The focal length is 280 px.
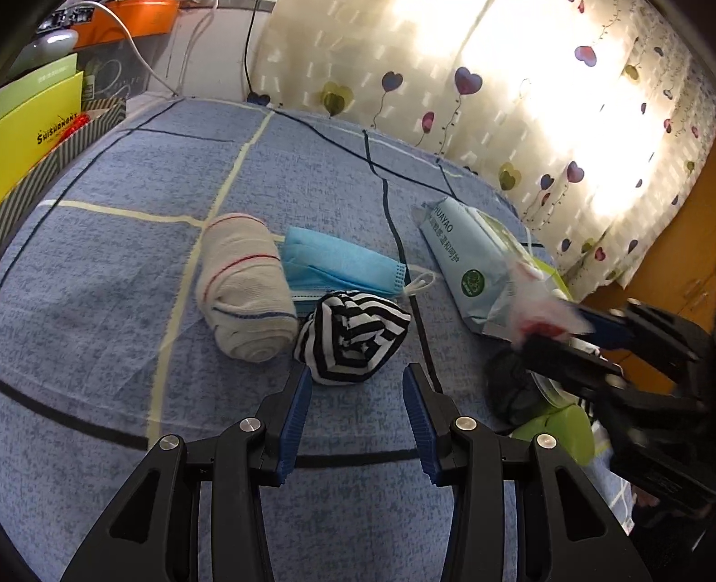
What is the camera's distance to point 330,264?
17.1 cm

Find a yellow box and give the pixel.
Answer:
[31,132]

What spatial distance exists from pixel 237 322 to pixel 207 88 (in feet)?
1.863

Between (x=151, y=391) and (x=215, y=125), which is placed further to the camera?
(x=215, y=125)

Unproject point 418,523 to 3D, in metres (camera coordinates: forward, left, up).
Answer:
(0.112, -0.034, -0.129)

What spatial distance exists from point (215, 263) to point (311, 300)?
0.202 feet

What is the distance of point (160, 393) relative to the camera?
0.346 feet

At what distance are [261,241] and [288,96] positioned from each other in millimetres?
440

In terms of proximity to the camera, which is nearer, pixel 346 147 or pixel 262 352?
pixel 262 352

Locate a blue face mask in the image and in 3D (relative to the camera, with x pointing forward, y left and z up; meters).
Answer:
(338, 266), at (0.173, 0.012, 0.015)

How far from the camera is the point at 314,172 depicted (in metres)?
0.293

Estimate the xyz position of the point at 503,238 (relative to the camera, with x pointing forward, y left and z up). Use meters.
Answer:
(0.230, -0.135, 0.050)

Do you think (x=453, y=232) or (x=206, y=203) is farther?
(x=453, y=232)

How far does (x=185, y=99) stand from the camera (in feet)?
1.037

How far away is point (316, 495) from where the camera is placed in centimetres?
10.8

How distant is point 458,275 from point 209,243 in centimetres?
20.2

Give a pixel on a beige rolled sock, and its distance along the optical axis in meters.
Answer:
[246, 286], 0.119 meters

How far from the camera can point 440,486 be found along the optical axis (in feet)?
0.209

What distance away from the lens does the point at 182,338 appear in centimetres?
12.8

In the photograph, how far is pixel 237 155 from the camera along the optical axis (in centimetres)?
25.9
